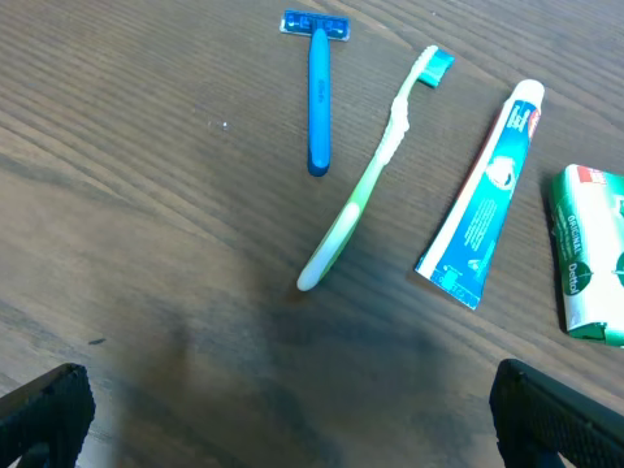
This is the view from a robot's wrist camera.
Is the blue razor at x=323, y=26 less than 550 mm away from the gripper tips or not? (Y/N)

Y

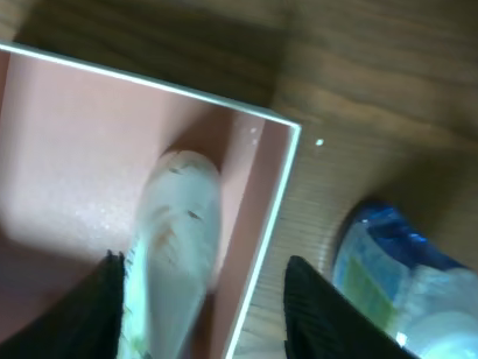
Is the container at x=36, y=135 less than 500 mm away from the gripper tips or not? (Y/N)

Y

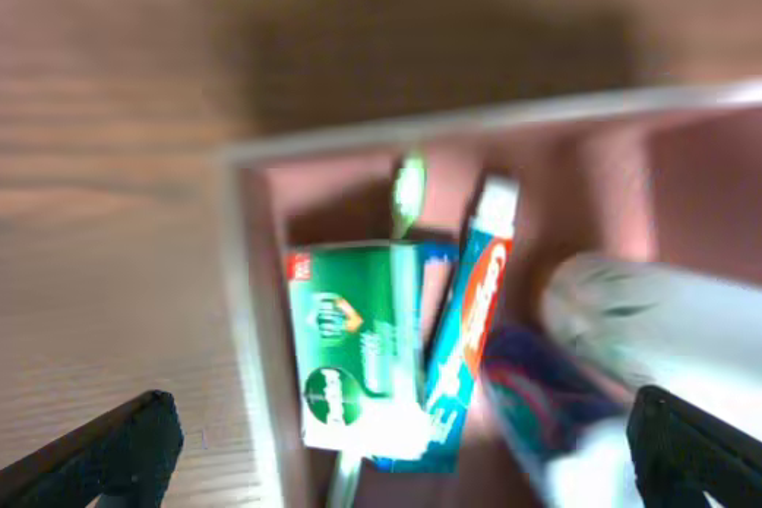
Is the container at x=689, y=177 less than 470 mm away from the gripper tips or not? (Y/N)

Y

